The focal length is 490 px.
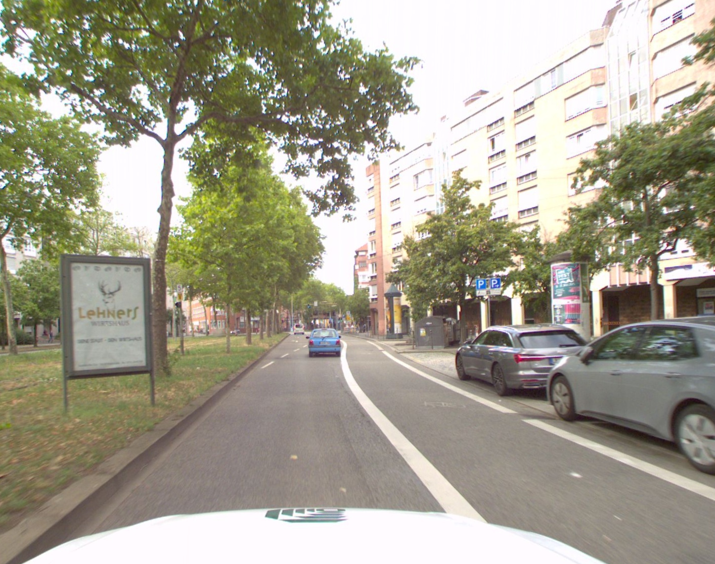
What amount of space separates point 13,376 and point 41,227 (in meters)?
14.9

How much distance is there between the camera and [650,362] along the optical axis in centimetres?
615

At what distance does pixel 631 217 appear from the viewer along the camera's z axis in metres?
20.1

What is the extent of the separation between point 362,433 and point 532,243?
23360mm

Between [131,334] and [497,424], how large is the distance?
19.8 ft

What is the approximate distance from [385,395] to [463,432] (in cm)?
382

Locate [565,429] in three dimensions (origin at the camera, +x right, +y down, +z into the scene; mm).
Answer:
(2893, 2078, 7194)

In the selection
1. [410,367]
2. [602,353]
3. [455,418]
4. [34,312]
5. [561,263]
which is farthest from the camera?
[34,312]

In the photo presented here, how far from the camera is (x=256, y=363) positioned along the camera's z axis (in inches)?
745

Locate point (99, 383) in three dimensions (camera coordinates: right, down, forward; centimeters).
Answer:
(-615, 238, 1087)

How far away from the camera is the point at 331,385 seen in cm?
1240

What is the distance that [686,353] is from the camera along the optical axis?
227 inches

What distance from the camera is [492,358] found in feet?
36.8

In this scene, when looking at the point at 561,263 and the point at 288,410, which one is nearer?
the point at 288,410

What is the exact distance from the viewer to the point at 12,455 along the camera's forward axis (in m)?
4.45

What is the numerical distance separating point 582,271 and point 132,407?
1968 cm

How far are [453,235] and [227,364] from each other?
16360 mm

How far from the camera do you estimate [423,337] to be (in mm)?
27906

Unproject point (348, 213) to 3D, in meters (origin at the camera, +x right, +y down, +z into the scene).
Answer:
(-0.35, -1.97, 14.79)

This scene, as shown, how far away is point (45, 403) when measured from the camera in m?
8.18

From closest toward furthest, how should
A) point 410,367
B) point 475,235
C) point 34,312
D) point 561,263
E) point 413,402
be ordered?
point 413,402, point 410,367, point 561,263, point 475,235, point 34,312

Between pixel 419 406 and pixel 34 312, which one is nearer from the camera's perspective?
pixel 419 406

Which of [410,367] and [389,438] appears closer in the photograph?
[389,438]
